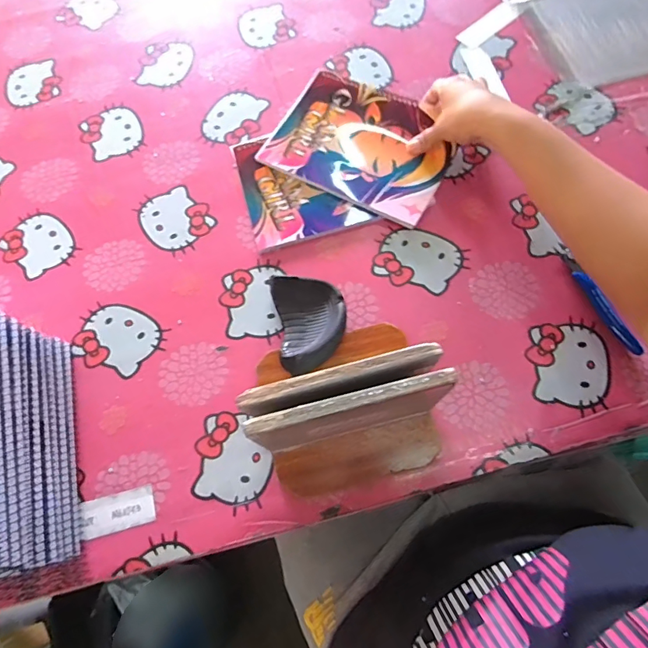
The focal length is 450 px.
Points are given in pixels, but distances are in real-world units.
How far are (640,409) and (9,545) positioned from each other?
0.513 m

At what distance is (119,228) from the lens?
0.503 metres

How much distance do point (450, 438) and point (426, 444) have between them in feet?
0.074

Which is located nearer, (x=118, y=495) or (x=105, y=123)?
(x=118, y=495)

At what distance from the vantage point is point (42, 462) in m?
0.369

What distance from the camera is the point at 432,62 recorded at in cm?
56.3

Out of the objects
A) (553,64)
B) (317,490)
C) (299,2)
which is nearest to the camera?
(317,490)

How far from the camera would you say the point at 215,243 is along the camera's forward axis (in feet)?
1.608

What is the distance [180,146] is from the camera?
541 millimetres

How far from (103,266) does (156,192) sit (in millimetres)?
106

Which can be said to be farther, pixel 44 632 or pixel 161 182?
pixel 44 632

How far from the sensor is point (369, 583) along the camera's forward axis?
448 mm

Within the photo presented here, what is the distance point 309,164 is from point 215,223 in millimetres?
125

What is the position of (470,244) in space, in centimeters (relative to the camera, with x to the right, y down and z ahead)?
(15.3, -8.3, 46.8)

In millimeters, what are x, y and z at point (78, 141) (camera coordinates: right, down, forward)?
(-303, -226, 554)

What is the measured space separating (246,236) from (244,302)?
0.255 feet

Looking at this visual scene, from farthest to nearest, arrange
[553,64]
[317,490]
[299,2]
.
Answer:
[299,2]
[553,64]
[317,490]

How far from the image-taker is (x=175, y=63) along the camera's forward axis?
59.2cm

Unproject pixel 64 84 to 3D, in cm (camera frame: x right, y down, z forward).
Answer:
(-34.3, -31.6, 59.2)

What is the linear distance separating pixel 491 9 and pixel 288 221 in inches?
16.32

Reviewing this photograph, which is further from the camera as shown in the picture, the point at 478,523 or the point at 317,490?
the point at 478,523

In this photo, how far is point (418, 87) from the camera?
547 millimetres

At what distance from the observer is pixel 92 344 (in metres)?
0.458
